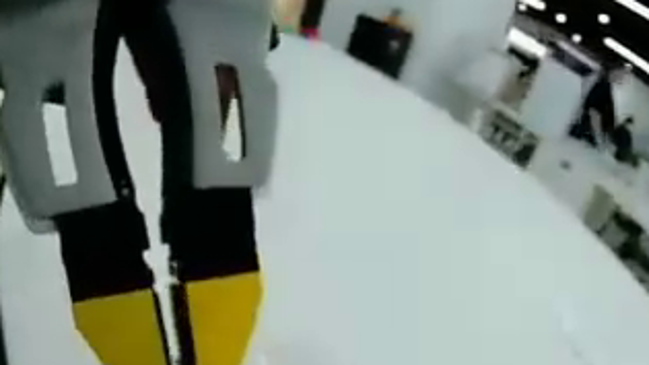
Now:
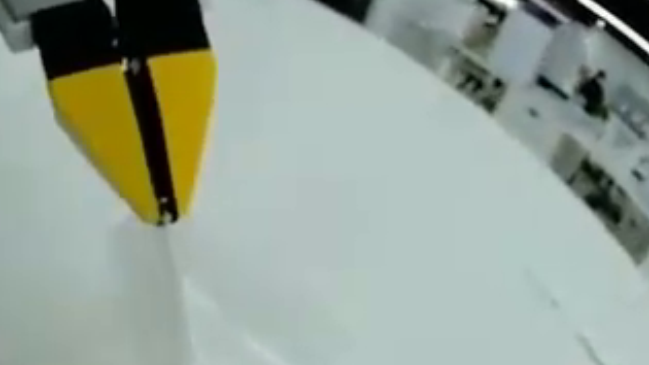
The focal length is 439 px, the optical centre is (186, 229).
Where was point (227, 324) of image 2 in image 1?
out of view
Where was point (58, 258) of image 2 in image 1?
hidden
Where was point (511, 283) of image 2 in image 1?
[546, 351]
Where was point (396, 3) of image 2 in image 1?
[430, 56]
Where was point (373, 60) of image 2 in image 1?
[408, 118]
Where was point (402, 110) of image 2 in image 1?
[440, 172]
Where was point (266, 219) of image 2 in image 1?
[307, 294]
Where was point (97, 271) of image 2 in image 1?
hidden
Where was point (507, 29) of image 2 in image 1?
[539, 80]
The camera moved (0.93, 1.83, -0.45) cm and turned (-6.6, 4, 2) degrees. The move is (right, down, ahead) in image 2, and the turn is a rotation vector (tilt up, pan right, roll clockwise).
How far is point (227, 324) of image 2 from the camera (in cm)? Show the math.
Match in image 1: out of view, so can't triangulate
Estimated depth ≈ 28.6 cm
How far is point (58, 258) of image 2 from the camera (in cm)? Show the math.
Match in image 1: hidden, so can't triangulate
Estimated depth ≈ 29.2 cm
